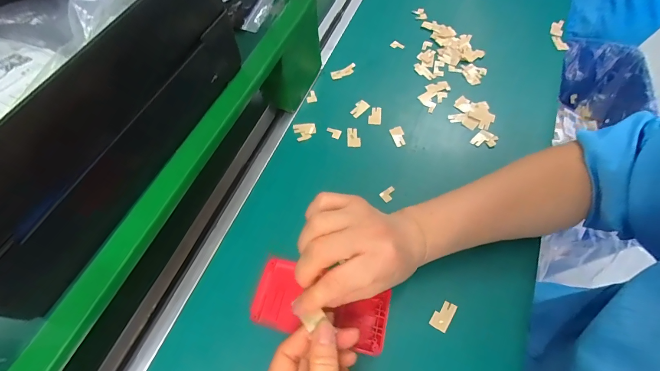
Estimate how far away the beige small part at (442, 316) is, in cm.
31.1
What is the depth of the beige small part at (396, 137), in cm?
41.2
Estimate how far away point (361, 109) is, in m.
0.434
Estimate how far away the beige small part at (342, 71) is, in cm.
46.8
